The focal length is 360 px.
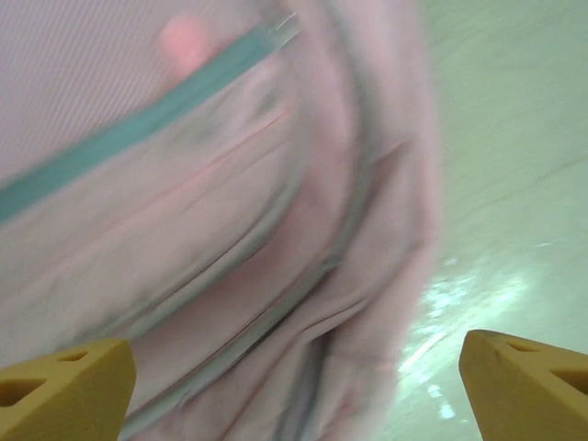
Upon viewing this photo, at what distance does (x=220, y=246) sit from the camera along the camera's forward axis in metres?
0.174

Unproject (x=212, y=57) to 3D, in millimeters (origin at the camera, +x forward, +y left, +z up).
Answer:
(174, 38, 78)

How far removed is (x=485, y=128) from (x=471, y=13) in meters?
0.059

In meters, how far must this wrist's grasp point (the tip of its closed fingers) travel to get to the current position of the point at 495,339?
0.049

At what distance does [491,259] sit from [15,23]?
261mm

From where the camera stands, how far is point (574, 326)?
178 mm

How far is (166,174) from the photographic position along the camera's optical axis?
0.573ft

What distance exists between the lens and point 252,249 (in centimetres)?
17.5

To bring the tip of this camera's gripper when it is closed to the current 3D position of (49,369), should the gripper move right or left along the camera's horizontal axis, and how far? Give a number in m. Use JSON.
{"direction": "left", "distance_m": 0.051}

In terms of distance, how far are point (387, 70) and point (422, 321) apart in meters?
0.126

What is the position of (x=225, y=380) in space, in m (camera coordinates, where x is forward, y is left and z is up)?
(0.173, 0.031, -0.079)

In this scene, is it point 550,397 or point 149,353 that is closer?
point 550,397

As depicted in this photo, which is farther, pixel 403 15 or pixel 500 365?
pixel 403 15

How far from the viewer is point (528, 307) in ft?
0.584

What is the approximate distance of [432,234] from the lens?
17.8cm

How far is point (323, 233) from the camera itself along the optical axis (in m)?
0.176

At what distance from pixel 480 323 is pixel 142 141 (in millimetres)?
189

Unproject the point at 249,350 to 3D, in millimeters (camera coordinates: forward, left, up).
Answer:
(173, 20, -64)

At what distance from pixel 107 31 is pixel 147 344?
0.154 metres

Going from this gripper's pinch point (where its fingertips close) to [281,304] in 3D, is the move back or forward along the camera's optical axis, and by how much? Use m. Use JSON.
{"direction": "forward", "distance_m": 0.080}

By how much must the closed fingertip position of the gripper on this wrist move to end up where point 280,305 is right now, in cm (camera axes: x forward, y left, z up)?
(8.0, 0.5, -0.8)

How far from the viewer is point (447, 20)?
180 mm

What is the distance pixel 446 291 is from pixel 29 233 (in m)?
0.206

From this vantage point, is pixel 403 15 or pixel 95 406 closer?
pixel 95 406

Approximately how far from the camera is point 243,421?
172 millimetres
